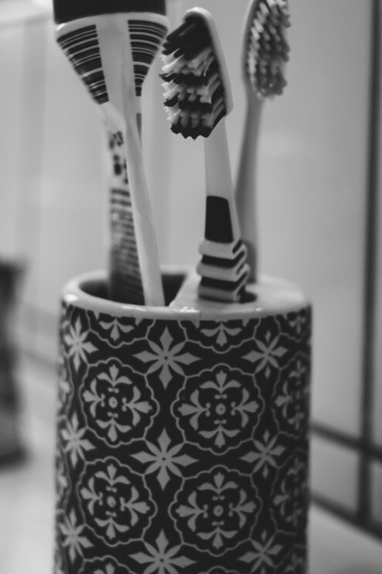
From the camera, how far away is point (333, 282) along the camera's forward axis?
0.47 metres

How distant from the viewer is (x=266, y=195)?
1.67 ft

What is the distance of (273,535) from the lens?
1.03 ft

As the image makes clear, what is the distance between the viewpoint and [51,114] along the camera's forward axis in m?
0.73

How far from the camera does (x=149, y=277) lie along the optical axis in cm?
32

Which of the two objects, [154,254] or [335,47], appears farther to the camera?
[335,47]

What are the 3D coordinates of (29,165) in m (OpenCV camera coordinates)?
(-0.14, -0.10, 0.78)

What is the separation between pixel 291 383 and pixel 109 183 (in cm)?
10

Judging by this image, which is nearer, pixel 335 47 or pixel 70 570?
pixel 70 570

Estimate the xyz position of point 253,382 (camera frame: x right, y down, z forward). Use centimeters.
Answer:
(2, 3, 30)

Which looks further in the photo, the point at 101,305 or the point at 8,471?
the point at 8,471

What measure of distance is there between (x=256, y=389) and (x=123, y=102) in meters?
0.10

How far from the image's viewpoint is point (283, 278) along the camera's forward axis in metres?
0.50

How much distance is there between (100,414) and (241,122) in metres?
0.25

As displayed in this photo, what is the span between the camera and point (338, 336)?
465 mm

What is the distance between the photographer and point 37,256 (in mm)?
770

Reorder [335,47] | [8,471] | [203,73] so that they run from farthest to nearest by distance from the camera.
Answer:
[8,471] → [335,47] → [203,73]

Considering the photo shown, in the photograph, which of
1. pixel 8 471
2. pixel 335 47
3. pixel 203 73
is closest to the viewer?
pixel 203 73

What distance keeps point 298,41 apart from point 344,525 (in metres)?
0.25

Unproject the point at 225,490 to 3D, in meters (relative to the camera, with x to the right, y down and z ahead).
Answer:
(0.01, 0.07, 0.30)

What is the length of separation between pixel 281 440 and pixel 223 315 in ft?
0.16

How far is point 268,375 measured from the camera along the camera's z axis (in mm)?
307

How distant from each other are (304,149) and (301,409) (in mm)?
192
